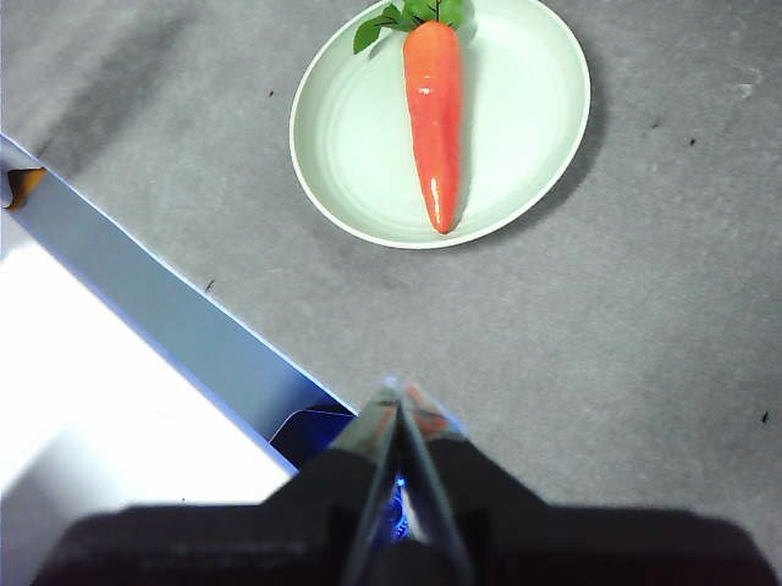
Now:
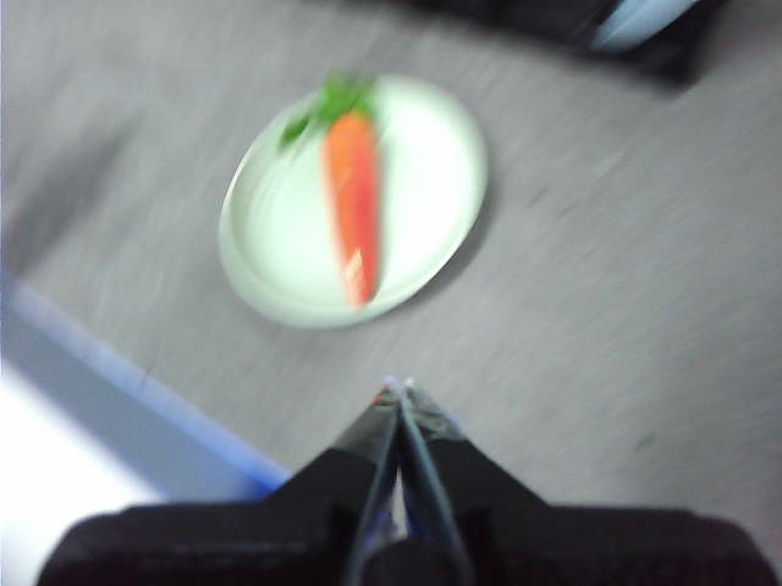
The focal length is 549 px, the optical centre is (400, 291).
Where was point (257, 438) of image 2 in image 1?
[321, 364]
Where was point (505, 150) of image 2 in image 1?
[623, 63]
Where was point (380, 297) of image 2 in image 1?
[462, 225]
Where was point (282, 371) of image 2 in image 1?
[351, 296]
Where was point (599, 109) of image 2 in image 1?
[743, 21]
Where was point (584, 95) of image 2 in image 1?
[727, 3]
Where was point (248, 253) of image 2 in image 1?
[319, 163]
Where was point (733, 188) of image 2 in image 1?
out of view
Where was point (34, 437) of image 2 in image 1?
[94, 337]
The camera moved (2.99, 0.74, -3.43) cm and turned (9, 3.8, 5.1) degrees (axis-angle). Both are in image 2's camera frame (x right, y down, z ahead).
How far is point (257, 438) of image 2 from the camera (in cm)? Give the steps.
In image 1: (321, 364)
Lens distortion: small
Without the rotation = (321, 364) rotated by (-9, -3.8, -5.1) degrees = (291, 465)
Disparity in x = 291 - 257 = 34 px
Pixels from centre = 291 - 400 = -109 px
Depth = (focal length * move right - pixels from centre * move ahead) / disparity = (549 * 2.99 - (-109) * (-3.43)) / 34 = (1641.51 - 373.87) / 34 = 1267.64 / 34 = 37.3 cm
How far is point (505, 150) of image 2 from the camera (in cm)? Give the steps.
In image 1: (623, 63)
Lens distortion: small
Without the rotation = (623, 63) rotated by (-9, -3.8, -5.1) degrees = (556, 147)
Disparity in x = 556 - 505 = 51 px
Pixels from centre = 556 - 400 = 156 px
Depth = (focal length * move right - pixels from centre * move ahead) / disparity = (549 * 2.99 - 156 * (-3.43)) / 51 = (1641.51 - (-535.08)) / 51 = 2176.59 / 51 = 42.7 cm
